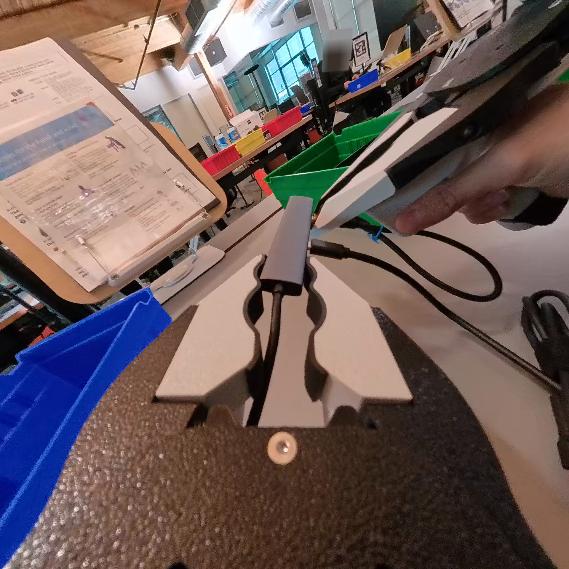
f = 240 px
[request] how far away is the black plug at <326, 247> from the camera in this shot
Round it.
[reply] 15 cm
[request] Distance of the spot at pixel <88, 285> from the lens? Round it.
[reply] 39 cm
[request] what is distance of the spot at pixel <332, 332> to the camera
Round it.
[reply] 8 cm
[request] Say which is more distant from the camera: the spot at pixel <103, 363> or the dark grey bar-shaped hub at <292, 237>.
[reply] the spot at pixel <103, 363>
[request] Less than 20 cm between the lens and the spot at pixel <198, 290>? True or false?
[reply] false
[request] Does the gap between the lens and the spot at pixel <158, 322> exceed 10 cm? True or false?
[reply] true
